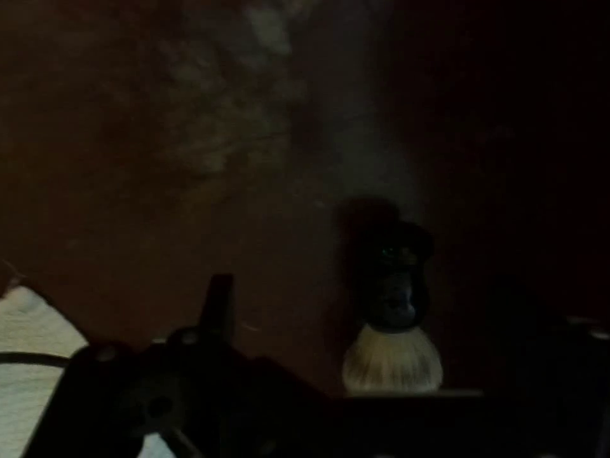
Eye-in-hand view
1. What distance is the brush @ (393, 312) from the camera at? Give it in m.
about 0.254 meters
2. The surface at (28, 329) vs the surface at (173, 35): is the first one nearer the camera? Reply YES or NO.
NO
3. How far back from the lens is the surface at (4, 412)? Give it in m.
about 0.214 meters
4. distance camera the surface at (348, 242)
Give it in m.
about 0.255 meters
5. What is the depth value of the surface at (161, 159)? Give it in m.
about 0.207 meters
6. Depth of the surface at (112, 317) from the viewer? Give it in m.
about 0.235 meters
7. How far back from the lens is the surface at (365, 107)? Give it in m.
about 0.224 meters
